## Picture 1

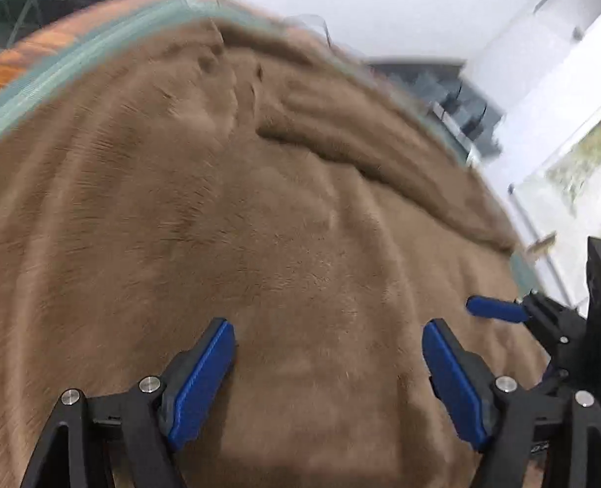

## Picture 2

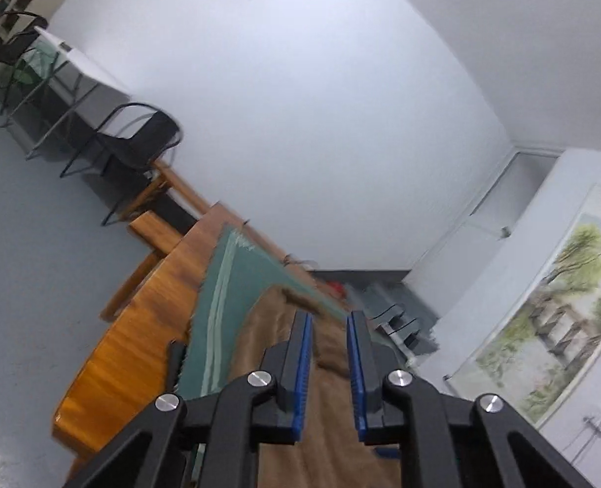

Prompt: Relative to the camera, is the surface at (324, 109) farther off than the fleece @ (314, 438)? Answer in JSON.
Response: {"estimate": true}

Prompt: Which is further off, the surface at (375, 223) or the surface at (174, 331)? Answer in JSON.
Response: {"estimate": "surface at (375, 223)"}

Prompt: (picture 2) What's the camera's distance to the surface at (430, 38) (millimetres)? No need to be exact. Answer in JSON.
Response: {"estimate_mm": 2105}

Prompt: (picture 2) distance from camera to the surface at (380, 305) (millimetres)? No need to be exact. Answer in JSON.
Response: {"estimate_mm": 2518}

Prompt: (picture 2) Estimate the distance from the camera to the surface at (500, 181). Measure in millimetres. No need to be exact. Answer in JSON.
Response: {"estimate_mm": 2600}

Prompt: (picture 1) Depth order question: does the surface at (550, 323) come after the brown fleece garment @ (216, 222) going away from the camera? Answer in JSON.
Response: {"estimate": true}

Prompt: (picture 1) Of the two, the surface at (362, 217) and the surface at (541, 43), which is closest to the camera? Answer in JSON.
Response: {"estimate": "surface at (362, 217)"}

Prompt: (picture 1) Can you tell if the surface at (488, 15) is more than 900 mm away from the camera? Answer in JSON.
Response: {"estimate": true}

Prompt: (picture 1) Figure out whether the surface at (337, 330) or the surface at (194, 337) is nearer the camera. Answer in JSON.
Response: {"estimate": "surface at (194, 337)"}

